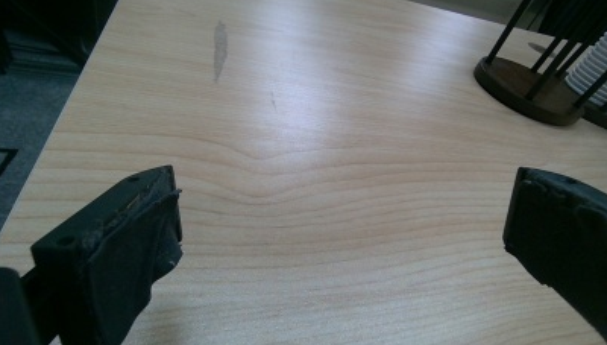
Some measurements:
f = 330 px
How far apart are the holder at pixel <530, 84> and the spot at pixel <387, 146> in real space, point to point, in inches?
8.7 inches.
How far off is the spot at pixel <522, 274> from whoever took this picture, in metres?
0.159 metres.
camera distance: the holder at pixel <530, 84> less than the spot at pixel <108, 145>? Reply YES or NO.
NO.
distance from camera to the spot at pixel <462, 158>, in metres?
0.218 metres.
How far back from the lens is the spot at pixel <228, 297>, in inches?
4.6 inches.
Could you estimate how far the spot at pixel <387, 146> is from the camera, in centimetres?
20.6 centimetres.
